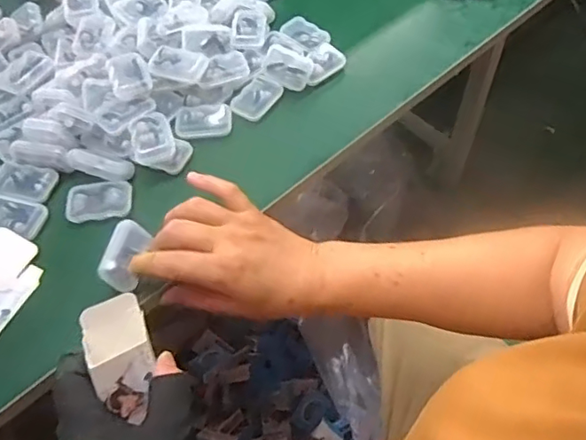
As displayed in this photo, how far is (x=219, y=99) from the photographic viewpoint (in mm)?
571

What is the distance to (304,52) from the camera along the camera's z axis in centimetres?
59.5

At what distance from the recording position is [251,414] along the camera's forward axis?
2.769ft

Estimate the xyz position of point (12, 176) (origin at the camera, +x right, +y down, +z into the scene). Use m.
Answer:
(-0.262, -0.042, 0.525)

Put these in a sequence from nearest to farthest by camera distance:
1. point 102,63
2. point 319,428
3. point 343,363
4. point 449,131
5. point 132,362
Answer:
point 132,362 → point 102,63 → point 343,363 → point 319,428 → point 449,131

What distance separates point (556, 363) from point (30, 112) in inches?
20.95

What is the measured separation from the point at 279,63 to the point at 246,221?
0.20 metres

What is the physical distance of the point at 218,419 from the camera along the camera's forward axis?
2.765 ft

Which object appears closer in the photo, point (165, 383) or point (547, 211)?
point (165, 383)

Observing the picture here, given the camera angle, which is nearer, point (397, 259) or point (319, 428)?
point (397, 259)

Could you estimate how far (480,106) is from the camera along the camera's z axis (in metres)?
1.39

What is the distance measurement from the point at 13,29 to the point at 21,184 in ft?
0.70

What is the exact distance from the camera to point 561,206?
1378 mm

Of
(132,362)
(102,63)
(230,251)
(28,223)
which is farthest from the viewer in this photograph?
(102,63)

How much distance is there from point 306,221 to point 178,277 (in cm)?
70.0

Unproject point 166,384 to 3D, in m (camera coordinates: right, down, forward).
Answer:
(-0.091, 0.118, 0.407)

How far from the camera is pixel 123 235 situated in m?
0.47

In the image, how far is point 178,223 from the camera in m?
0.45

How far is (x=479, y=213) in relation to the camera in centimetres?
135.1

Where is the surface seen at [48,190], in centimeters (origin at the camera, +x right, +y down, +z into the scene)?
(-22.6, -2.9, 51.7)

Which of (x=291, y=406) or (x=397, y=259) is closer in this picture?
(x=397, y=259)

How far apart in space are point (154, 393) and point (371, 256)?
0.20 metres

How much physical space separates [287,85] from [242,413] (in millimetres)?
522
